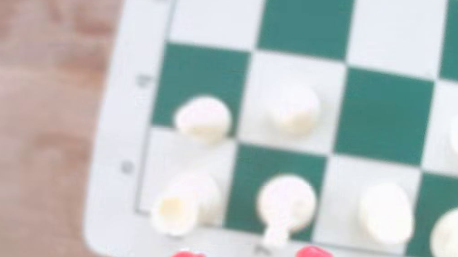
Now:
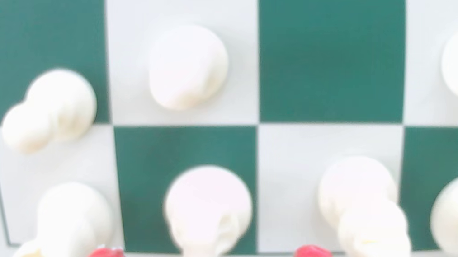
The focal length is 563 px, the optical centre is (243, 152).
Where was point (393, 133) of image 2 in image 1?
[414, 173]
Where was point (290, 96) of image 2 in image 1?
[354, 139]
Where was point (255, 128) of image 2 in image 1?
[327, 156]
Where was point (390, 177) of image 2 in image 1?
[407, 202]
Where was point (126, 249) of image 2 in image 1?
[225, 227]
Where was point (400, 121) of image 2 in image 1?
[419, 166]
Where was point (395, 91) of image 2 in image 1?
[418, 146]
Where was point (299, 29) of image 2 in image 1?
[364, 99]
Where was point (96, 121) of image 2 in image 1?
[227, 135]
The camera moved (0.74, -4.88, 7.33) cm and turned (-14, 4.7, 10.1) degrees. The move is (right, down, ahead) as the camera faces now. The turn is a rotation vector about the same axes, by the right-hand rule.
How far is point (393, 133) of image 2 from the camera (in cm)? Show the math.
Same point in image 1: (414, 173)
Lens distortion: too large to triangulate
Depth ≈ 13.8 cm
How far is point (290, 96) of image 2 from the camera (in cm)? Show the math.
Same point in image 1: (354, 139)
Lens distortion: small
With the camera's turn undone = (354, 139) rotated by (14, -4.7, -10.1) degrees = (294, -17)
Parallax in y = -17 − 96 = -113 px
Pixels from centre = -17 − 152 = -169 px
Depth = (focal length × move down − pixels from centre × move ahead) ÷ parallax = (563 × (-4.88) − (-169) × 7.33) ÷ (-113) = (-2747.44 − (-1238.77)) ÷ (-113) = -1508.67 ÷ (-113) = 13.4 cm
